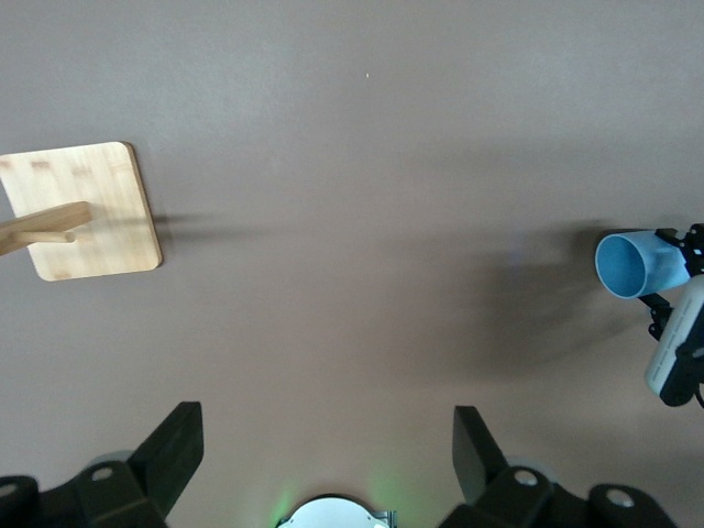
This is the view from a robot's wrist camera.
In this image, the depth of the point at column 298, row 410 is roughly 25 inches.
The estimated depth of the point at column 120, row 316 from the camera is 23 inches.
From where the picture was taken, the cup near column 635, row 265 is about 20 inches away.
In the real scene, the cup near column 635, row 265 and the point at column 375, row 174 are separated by 13 inches, point to point.
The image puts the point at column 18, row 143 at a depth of 20 inches.
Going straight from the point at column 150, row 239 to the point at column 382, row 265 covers 12 inches.
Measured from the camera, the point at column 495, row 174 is 21 inches away.
